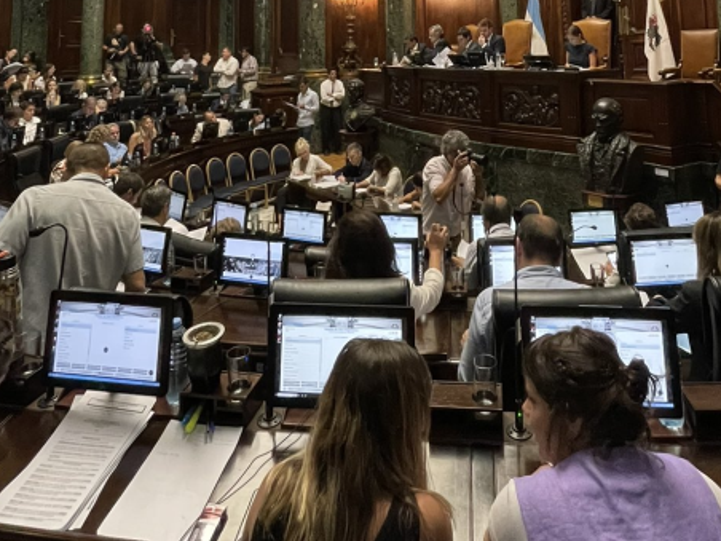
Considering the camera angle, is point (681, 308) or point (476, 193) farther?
point (476, 193)

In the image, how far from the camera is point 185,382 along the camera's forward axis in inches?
102

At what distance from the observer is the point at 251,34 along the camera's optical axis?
16393 mm

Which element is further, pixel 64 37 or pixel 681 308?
pixel 64 37

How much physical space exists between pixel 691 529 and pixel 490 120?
7778 mm

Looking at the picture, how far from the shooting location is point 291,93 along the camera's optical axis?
13608 millimetres

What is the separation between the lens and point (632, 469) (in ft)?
4.40

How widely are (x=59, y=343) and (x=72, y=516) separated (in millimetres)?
765

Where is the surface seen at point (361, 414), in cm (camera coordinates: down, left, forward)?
(28, 0, 138)

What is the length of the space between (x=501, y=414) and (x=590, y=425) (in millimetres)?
725

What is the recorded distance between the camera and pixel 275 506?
1.34 meters

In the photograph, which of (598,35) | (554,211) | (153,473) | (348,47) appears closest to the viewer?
(153,473)

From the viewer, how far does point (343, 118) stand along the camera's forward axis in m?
12.7

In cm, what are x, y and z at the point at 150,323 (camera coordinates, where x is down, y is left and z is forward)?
(17, 71, 241)

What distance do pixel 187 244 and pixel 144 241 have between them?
11.8 inches

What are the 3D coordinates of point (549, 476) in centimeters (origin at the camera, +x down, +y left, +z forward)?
(41, -38, 137)

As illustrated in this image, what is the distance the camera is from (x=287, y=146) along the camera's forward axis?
39.7 ft

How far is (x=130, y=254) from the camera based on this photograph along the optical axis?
3.32 m

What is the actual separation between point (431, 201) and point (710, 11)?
18.7 ft

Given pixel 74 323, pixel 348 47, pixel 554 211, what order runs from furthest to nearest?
pixel 348 47 > pixel 554 211 > pixel 74 323

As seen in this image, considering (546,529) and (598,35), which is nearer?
(546,529)

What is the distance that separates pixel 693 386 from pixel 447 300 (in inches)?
66.7

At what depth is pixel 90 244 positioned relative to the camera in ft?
10.6
